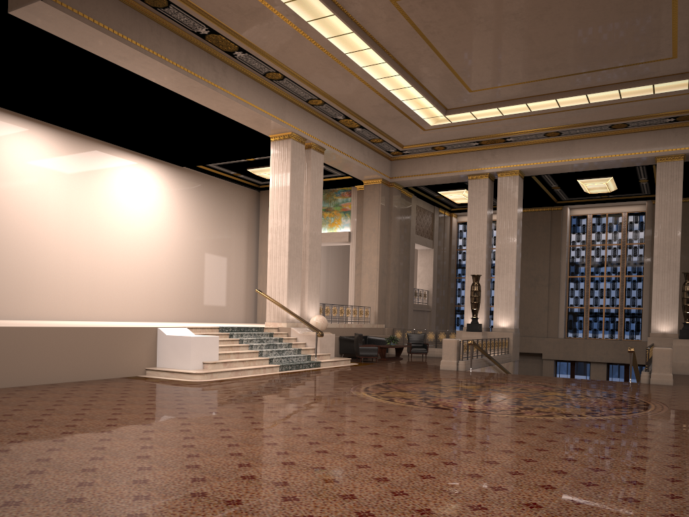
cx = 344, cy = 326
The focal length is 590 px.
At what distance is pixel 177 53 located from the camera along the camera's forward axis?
491 inches

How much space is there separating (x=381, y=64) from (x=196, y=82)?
4.36 m

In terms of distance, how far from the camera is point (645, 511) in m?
3.96

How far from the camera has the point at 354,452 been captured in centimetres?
551

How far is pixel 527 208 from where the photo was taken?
1026 inches

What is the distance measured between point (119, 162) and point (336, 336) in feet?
28.1

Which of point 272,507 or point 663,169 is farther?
point 663,169

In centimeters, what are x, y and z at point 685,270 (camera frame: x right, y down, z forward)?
(1333, -220, 2318)

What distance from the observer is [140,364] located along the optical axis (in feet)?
38.5

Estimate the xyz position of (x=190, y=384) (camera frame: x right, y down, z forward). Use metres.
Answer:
(-2.75, 1.03, 10.60)

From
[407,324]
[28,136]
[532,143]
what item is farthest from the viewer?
[407,324]

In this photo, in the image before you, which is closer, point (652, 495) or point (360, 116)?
point (652, 495)

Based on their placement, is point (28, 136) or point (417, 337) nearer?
point (28, 136)

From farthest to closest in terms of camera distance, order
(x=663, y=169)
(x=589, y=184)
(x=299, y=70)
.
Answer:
(x=589, y=184), (x=663, y=169), (x=299, y=70)

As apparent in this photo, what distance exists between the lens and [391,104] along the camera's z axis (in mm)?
16630

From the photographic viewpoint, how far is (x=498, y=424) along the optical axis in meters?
7.25

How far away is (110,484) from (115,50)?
33.5 ft

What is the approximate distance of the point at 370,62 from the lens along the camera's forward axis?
14.0 m

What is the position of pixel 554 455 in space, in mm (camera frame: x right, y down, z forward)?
(1989, 1218, 5608)

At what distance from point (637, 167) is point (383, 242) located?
28.9ft

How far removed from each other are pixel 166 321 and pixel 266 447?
1553 cm

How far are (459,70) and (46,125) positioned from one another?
11048mm

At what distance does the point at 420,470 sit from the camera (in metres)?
4.88
